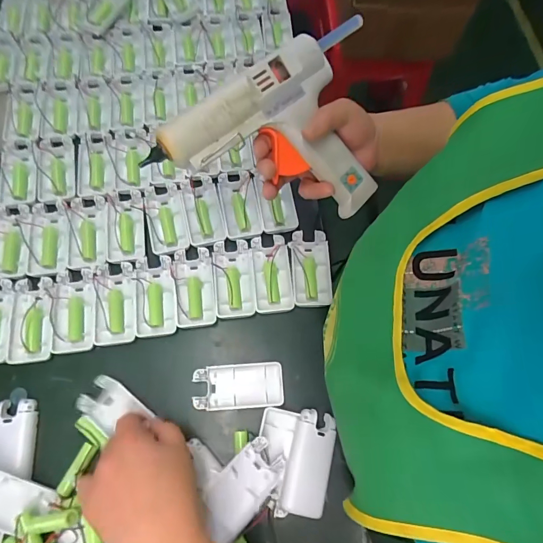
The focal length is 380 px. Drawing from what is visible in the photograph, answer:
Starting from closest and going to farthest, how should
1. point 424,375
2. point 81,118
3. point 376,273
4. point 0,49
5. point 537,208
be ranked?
point 537,208 → point 424,375 → point 376,273 → point 81,118 → point 0,49

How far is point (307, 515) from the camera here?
1.192 feet

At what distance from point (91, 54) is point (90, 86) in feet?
0.235

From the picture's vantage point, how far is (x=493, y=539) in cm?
21.0

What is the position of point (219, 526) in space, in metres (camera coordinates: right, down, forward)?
(-0.047, 0.230, 0.345)

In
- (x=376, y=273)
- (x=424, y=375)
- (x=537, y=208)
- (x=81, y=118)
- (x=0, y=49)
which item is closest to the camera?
(x=537, y=208)

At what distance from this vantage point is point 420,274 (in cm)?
28.6

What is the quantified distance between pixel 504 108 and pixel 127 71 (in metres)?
0.509

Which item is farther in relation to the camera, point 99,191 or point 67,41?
point 67,41

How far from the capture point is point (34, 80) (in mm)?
542

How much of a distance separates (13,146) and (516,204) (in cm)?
57.8

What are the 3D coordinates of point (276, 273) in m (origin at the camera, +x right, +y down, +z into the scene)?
(0.005, 0.002, 0.461)

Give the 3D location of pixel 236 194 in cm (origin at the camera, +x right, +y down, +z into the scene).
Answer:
(-4.5, -10.0, 49.4)

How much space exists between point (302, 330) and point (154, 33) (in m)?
0.508

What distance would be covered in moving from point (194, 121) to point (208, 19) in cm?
39.5

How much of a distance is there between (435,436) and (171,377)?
0.929ft

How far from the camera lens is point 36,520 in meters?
0.346

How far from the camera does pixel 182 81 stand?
1.856 ft

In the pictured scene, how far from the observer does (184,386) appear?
42.1cm

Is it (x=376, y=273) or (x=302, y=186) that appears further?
(x=302, y=186)

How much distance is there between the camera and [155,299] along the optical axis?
44.1 centimetres

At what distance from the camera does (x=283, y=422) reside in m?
0.404

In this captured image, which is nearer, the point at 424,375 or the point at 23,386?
the point at 424,375
